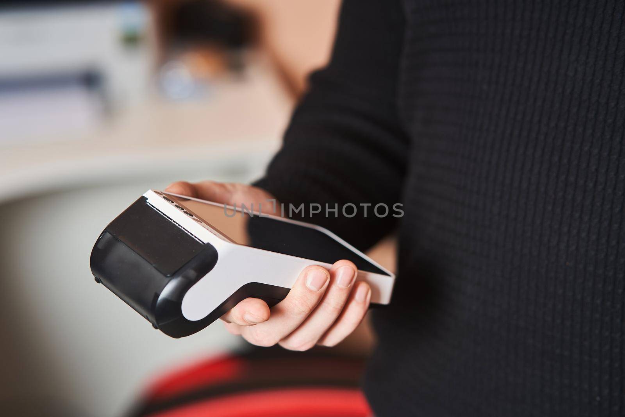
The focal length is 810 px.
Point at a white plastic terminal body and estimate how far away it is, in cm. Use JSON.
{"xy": [252, 265], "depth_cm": 49.1}
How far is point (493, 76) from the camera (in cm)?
58.1
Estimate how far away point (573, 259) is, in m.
0.55
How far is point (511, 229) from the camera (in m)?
0.57
